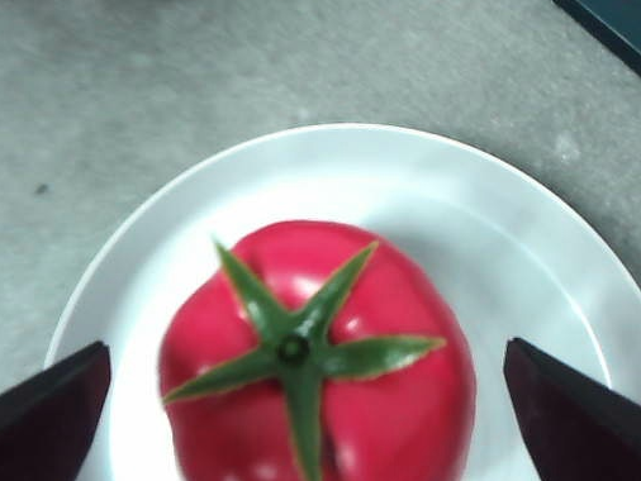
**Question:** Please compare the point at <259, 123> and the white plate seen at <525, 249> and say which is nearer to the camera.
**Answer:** the white plate seen at <525, 249>

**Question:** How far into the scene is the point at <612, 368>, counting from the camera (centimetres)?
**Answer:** roughly 16.6 cm

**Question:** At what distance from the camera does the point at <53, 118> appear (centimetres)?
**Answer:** roughly 22.2 cm

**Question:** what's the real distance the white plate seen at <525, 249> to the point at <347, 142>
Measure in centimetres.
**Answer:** roughly 6.4 cm

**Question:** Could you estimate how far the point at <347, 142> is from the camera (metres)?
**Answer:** roughly 0.184 m

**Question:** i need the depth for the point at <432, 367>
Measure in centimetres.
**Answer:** roughly 12.5 cm

